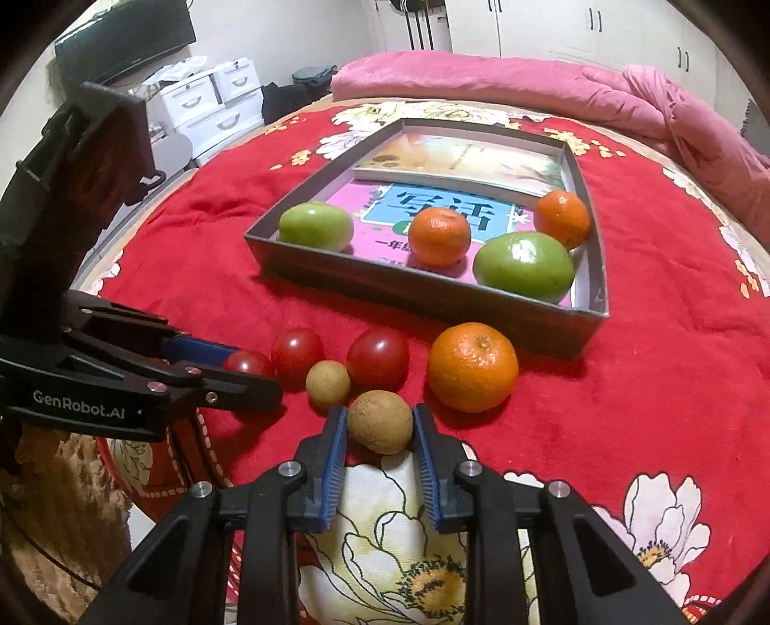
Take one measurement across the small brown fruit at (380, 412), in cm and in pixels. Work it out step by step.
Real span ~ 2.6 cm
Opposite edges: (380, 390), (380, 453)
Span in the image = 453 - 390 = 63 px
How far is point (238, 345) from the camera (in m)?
0.17
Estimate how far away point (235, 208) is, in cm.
29.7
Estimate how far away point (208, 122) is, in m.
0.93
